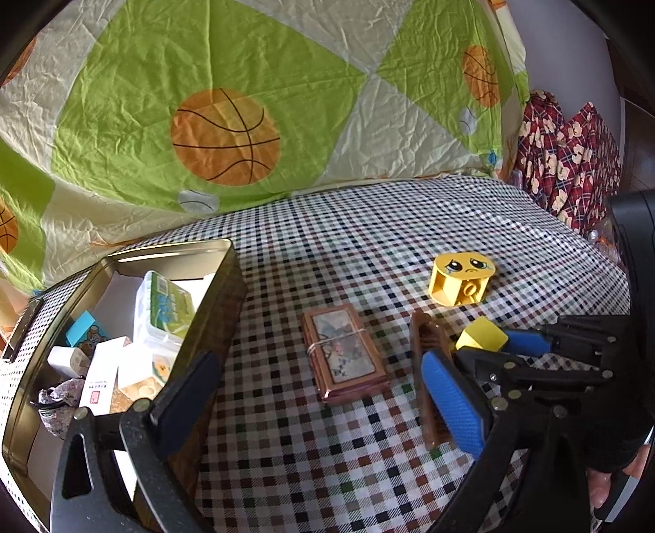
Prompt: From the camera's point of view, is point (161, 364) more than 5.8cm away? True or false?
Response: True

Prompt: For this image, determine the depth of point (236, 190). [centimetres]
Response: Maybe 35cm.

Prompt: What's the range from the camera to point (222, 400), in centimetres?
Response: It's about 15cm away.

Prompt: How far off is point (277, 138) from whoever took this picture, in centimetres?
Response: Point (277, 138) sits about 32cm away.

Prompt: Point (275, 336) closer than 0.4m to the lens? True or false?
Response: True

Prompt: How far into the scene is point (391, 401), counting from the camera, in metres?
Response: Estimated at 0.14m.

